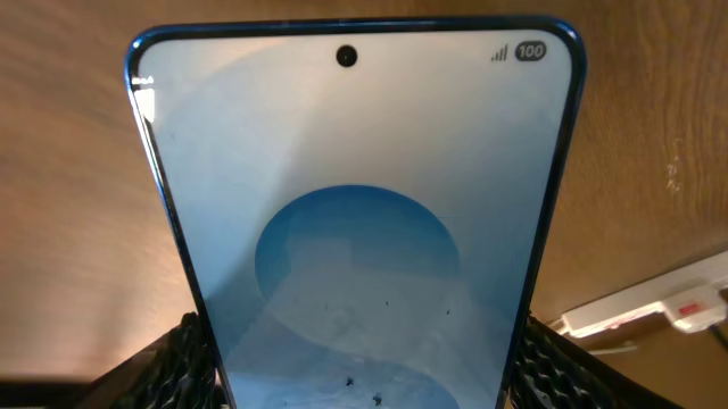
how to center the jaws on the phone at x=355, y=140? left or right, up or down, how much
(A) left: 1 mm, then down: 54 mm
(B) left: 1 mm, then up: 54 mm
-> (B) left: 1 mm, then up: 54 mm
